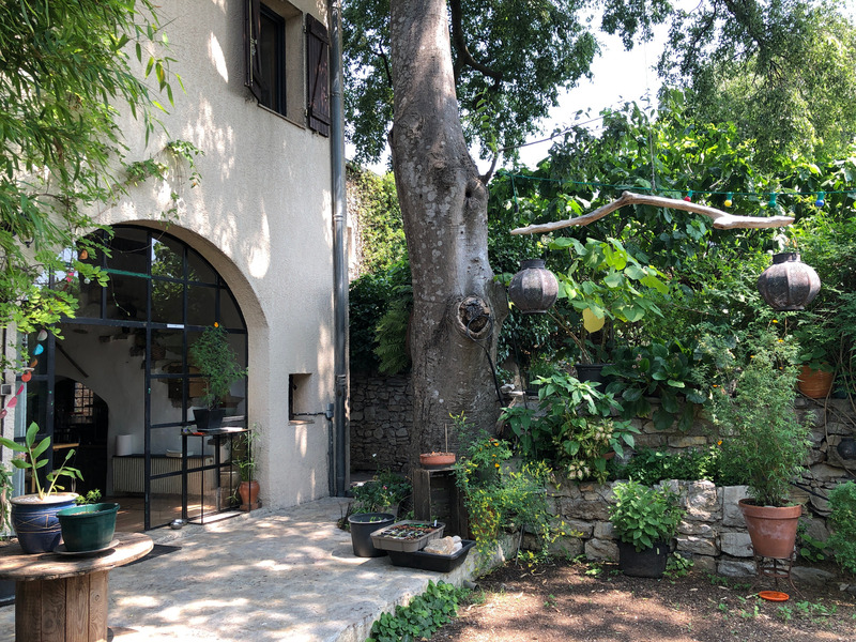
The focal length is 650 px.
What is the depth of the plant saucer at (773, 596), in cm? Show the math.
Edge pixels: (758, 594), (789, 597)
Physical size ~ 22.2 cm
Apparent size = sqrt((789 - 758)**2 + (597 - 594)**2) = 31 px
Depth = focal length * physical size / apparent size = 650 * 22.2 / 31 = 465.5 cm
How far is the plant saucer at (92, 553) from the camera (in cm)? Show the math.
Edge pixels: (53, 550), (118, 545)
Physical size ~ 29.8 cm
Apparent size = sqrt((118 - 53)**2 + (550 - 545)**2) = 65 px
Depth = focal length * physical size / apparent size = 650 * 29.8 / 65 = 298.0 cm
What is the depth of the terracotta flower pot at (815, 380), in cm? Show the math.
Edge pixels: (797, 377), (832, 386)
Physical size ~ 29.2 cm
Apparent size = sqrt((832 - 797)**2 + (386 - 377)**2) = 36 px
Depth = focal length * physical size / apparent size = 650 * 29.2 / 36 = 527.2 cm
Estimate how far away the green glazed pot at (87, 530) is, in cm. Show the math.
Edge pixels: (56, 515), (116, 515)
Physical size ~ 27.6 cm
Apparent size = 116 - 56 = 60 px
Depth = focal length * physical size / apparent size = 650 * 27.6 / 60 = 299.0 cm
